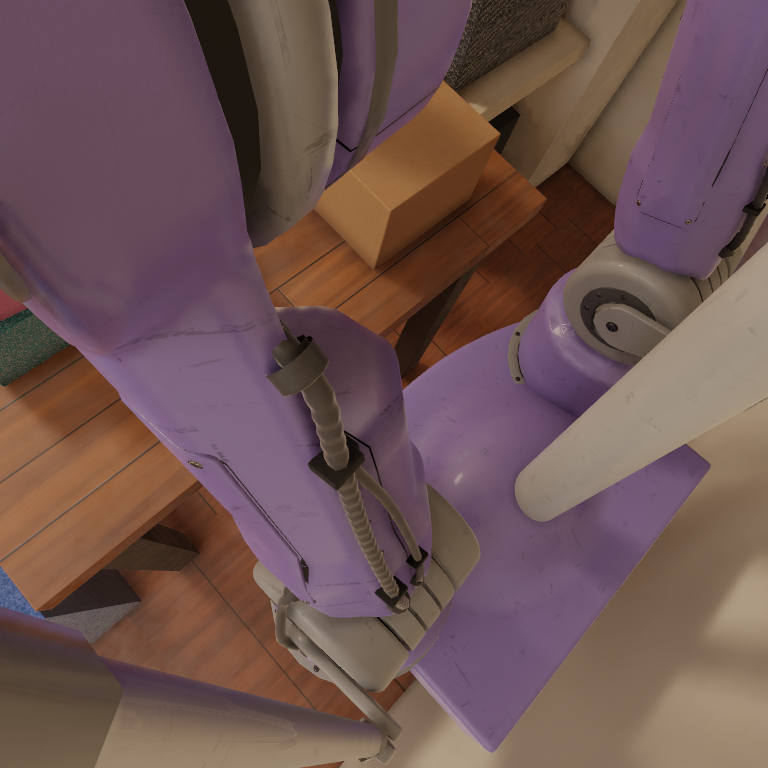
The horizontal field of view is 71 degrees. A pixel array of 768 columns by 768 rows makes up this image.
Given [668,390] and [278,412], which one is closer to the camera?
[278,412]

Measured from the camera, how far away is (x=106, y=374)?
0.397 feet

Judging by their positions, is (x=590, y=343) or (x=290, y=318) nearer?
(x=290, y=318)

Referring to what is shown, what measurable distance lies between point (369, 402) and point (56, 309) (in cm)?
11.7

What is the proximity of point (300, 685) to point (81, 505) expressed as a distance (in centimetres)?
84.4

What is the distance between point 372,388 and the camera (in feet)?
0.601

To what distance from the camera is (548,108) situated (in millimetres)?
1463

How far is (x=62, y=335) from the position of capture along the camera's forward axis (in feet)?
0.314

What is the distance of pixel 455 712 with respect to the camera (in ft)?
1.561

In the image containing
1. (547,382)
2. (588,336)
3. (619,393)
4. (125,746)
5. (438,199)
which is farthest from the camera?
(438,199)

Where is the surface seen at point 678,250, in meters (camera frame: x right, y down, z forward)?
(0.219, -0.099, 0.400)

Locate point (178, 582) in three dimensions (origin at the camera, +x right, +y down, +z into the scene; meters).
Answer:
(-0.473, 0.457, 1.237)

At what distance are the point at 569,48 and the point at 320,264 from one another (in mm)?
952

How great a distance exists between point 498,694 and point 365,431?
0.422 metres

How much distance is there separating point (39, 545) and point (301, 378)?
596mm

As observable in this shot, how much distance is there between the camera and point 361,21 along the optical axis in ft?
0.237

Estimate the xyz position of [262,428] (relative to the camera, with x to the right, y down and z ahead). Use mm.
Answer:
(-29, 11, 129)

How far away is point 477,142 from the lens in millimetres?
677

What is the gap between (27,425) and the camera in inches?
23.62

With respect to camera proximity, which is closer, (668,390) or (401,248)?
(668,390)

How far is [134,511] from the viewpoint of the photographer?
0.589 metres

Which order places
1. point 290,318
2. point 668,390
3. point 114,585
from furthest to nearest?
point 114,585 > point 668,390 > point 290,318

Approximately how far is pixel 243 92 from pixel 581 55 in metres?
1.527
